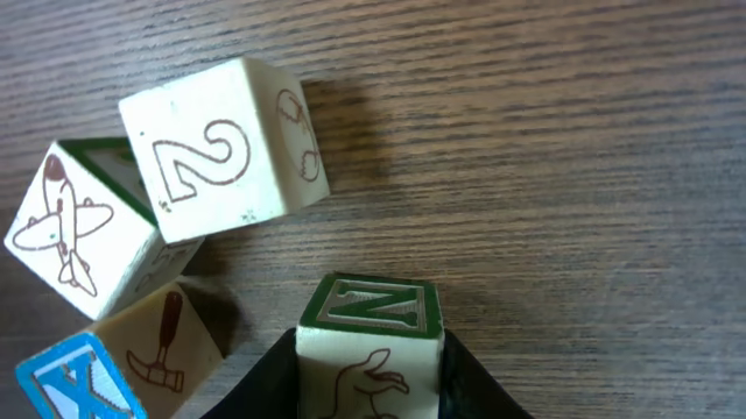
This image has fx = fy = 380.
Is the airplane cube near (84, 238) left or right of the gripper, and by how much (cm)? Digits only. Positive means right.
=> -6
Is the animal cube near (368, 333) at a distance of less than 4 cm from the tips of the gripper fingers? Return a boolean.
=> True
